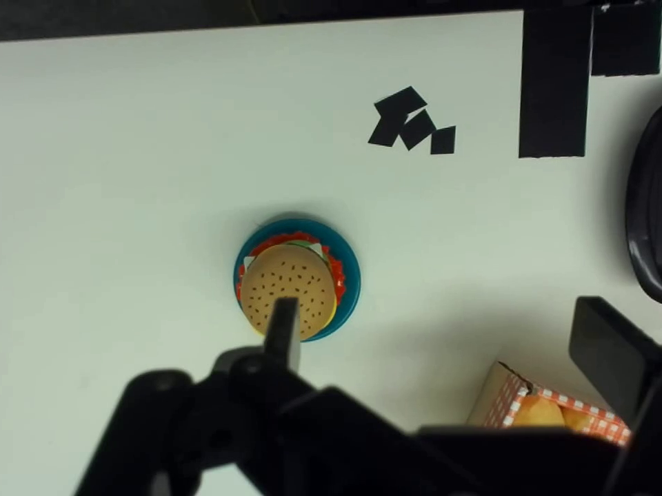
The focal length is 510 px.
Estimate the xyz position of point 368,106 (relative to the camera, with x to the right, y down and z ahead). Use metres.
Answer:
(0.029, -0.109, 0.388)

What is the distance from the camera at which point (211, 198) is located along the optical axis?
403 millimetres

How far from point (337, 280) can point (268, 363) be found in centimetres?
27.4

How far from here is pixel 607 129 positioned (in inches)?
15.21

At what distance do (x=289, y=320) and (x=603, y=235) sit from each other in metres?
0.349

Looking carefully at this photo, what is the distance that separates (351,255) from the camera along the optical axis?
15.67 inches

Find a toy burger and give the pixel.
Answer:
[288, 289]

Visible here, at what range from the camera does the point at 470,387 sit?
42.7 cm

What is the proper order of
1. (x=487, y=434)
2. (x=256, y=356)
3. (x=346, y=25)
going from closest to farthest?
(x=487, y=434) < (x=256, y=356) < (x=346, y=25)

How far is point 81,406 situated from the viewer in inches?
17.30

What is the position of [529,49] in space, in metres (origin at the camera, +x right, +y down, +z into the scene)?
(0.149, -0.149, 0.378)

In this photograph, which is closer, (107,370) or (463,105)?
(463,105)

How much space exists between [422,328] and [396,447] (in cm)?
34.3

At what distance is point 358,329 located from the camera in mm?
420

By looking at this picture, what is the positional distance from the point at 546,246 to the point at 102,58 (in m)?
0.374

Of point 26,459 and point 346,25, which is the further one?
point 26,459

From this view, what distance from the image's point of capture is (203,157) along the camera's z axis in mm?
397

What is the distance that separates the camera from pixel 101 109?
39.2 cm
